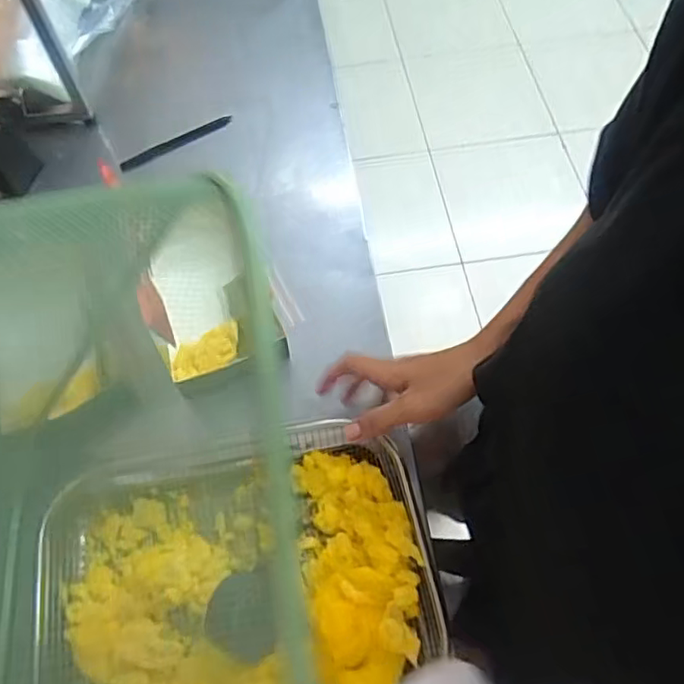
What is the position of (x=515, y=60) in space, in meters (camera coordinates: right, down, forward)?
(0.519, -0.850, 1.751)

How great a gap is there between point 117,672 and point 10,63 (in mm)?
653

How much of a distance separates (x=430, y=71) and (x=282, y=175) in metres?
1.31

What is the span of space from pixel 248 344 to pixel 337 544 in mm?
211

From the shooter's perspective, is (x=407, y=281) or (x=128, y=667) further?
(x=407, y=281)

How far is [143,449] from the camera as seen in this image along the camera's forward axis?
22.55 inches

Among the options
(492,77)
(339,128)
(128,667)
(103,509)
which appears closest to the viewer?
(128,667)

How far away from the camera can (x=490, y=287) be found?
1.57 meters

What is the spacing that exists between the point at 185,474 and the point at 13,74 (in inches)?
20.95

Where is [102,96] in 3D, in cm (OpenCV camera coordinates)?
(-29.7, -30.4, 69.7)

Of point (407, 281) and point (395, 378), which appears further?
point (407, 281)

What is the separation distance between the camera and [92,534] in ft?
1.68

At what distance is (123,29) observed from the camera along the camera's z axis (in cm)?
75.6

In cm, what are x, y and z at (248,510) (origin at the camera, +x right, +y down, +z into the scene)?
(-8.2, 14.3, 52.9)

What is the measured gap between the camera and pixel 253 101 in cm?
74.1

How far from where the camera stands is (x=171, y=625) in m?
0.49

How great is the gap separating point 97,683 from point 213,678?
0.278ft

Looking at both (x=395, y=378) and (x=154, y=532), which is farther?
(x=154, y=532)

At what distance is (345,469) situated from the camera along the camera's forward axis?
0.52 meters

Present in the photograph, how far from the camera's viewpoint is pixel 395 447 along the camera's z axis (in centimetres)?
52.4

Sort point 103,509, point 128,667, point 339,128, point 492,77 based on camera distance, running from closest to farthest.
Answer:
point 128,667
point 103,509
point 339,128
point 492,77

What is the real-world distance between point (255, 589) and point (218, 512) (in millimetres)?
90

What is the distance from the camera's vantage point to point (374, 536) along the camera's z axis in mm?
486
